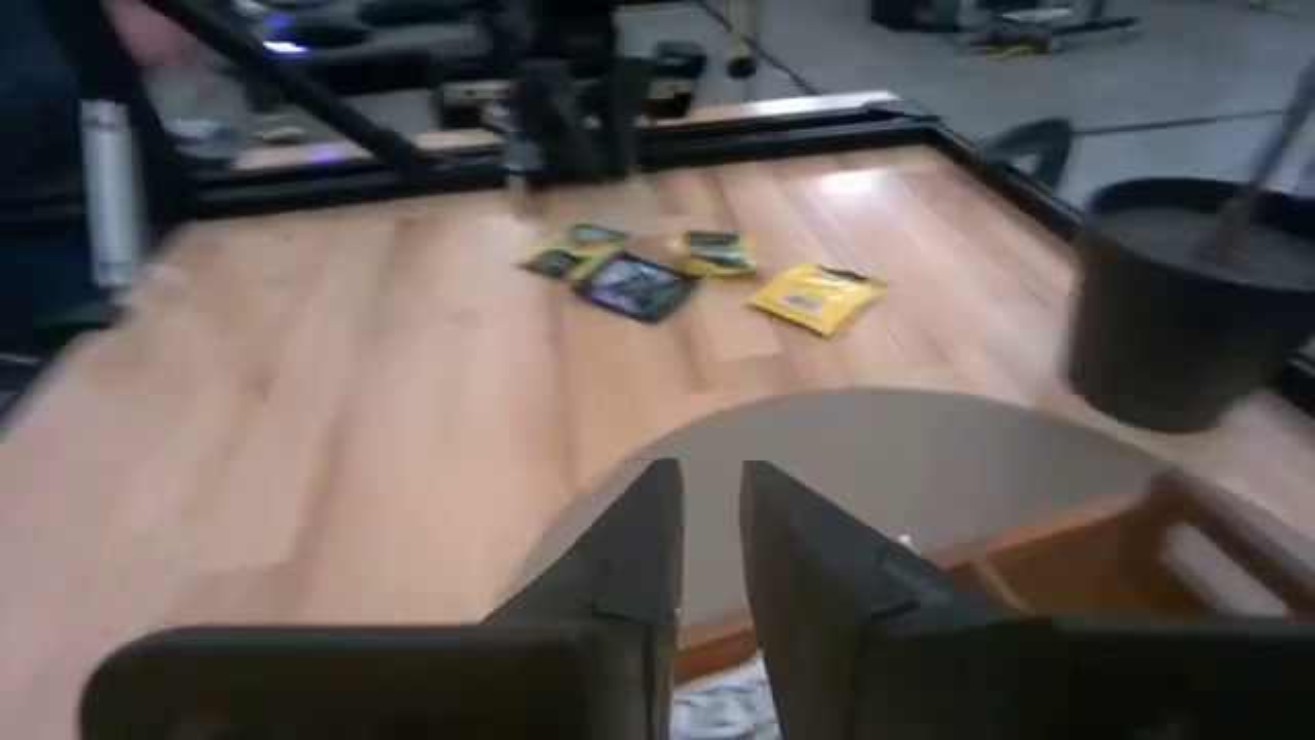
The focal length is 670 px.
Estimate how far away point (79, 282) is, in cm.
55.1
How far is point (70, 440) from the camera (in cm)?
38.0
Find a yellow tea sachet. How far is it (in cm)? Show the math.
Location: (714, 253)
Edge pixels: (677, 253), (753, 253)
Span in pixels = 753 - 677 = 76 px
Physical span ≈ 5.8 cm
Distance = focal length × physical span / span in pixels = 670 × 5.8 / 76 = 51.1 cm
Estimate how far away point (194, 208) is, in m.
0.606
